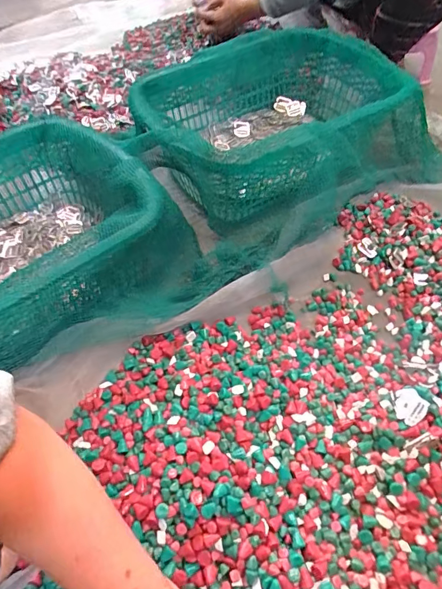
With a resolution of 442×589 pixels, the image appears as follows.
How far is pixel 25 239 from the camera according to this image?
2.328 feet

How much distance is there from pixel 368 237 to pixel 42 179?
1.959 feet

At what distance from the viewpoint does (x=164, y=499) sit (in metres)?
0.446

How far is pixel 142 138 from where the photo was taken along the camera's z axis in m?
0.712

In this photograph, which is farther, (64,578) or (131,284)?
(131,284)

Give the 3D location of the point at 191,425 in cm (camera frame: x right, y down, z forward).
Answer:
(-3.5, 15.6, 49.3)

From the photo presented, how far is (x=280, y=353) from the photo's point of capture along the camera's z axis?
0.581 m

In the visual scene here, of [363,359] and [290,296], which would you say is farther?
[290,296]

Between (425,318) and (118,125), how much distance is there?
31.94 inches

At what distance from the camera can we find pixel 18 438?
0.908 ft

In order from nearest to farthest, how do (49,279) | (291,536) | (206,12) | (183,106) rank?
(291,536) < (49,279) < (183,106) < (206,12)

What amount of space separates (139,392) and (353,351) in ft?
0.998

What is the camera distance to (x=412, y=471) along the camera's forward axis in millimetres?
460

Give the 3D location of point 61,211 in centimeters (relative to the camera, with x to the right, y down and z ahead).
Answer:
(-29.5, -15.3, 76.3)

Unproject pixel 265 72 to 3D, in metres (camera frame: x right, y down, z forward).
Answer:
(0.103, -0.514, 0.954)

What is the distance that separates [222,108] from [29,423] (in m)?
0.875

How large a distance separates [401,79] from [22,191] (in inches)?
28.05

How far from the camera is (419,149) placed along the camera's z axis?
80.9cm

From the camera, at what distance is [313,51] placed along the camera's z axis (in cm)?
94.0

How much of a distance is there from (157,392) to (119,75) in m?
0.976

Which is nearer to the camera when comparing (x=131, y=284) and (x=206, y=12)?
(x=131, y=284)

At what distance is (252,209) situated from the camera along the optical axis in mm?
771

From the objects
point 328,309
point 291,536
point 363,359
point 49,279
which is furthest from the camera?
point 328,309
